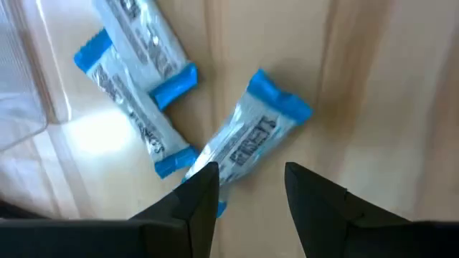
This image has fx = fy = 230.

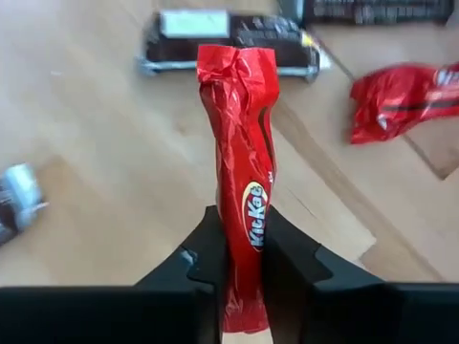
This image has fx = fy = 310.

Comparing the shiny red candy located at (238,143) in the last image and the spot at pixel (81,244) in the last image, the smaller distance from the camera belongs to the shiny red candy located at (238,143) in the last image.
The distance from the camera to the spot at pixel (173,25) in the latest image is 140 mm.
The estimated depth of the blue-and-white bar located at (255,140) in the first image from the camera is 116 mm.
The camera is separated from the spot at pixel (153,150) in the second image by 153 mm.
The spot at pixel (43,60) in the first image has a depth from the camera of 170 mm.
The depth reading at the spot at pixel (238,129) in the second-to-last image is 115 mm.
